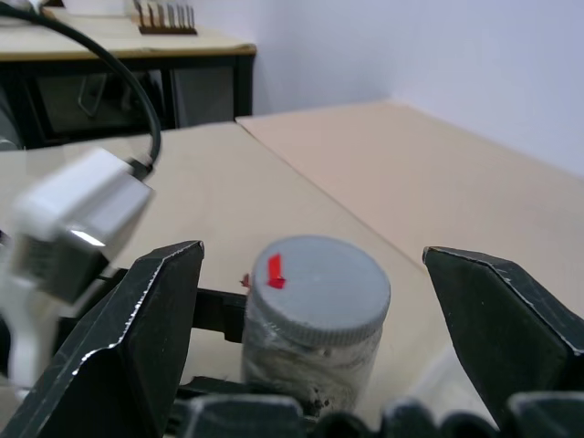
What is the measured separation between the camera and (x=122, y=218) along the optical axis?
0.118 m

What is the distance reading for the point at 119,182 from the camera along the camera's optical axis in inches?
4.79

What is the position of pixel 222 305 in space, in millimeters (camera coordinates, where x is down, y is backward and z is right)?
(42, -172, -31)

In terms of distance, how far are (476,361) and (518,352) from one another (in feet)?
0.048

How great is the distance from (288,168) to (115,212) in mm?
406

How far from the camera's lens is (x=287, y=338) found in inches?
4.97

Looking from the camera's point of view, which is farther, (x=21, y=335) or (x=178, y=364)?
(x=21, y=335)

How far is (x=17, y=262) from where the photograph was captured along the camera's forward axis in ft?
0.376

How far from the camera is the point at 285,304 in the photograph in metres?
0.128

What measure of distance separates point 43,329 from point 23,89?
1.047 m

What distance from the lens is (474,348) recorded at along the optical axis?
0.261 ft

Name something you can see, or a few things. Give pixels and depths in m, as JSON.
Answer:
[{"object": "lid", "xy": [320, 277], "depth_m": 0.141}]

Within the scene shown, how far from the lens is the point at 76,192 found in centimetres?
11.1

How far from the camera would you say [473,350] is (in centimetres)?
8.0

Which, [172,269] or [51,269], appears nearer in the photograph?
[172,269]

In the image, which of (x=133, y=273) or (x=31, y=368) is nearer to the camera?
(x=133, y=273)

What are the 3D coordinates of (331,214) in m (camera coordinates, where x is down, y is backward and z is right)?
(-0.003, -0.420, 0.051)
